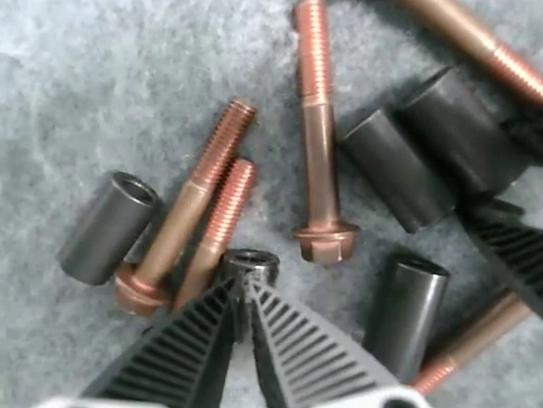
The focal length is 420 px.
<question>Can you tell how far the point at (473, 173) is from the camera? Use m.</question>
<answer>Approximately 0.116m.</answer>
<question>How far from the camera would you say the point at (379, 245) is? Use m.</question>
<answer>Approximately 0.137m.</answer>
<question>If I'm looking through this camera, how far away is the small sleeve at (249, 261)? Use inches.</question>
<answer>Approximately 5.2in.</answer>
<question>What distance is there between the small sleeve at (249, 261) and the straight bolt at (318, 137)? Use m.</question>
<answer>Approximately 0.044m.</answer>
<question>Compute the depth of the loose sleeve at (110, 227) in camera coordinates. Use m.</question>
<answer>Approximately 0.125m.</answer>
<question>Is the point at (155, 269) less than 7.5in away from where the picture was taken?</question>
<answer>Yes.</answer>
